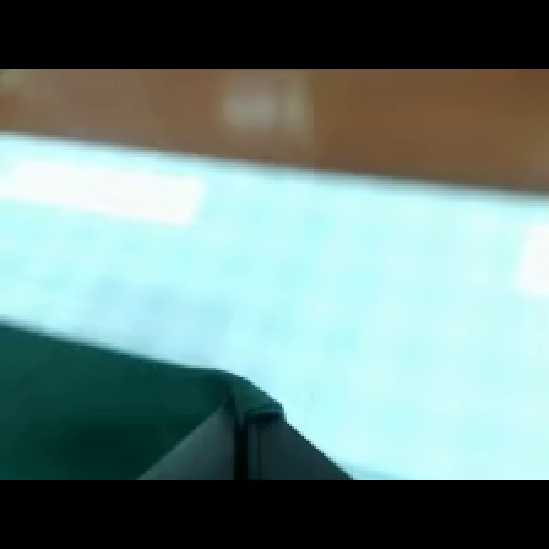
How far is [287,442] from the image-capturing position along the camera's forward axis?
0.153 meters
